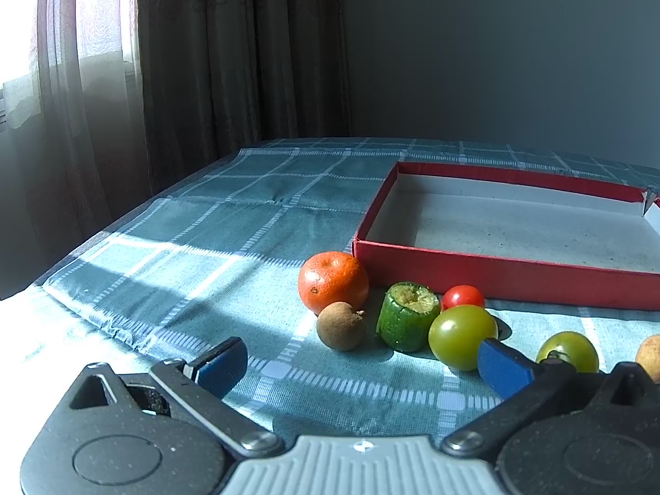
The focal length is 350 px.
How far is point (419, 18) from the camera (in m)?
1.038
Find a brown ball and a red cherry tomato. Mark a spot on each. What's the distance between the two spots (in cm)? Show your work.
Brown ball: at (339, 324), depth ≈ 18.3 cm
Red cherry tomato: at (462, 294), depth ≈ 19.5 cm
Offset across the image ≈ 7.1 cm
Depth offset = 19.5 − 18.3 = 1.2 cm
Total distance = √(offset across the image² + depth offset²) = √(7.1² + 1.2²) = 7.2 cm
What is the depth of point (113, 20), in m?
0.515
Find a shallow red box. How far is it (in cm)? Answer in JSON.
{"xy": [517, 235], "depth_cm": 29.7}
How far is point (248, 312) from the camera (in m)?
0.223
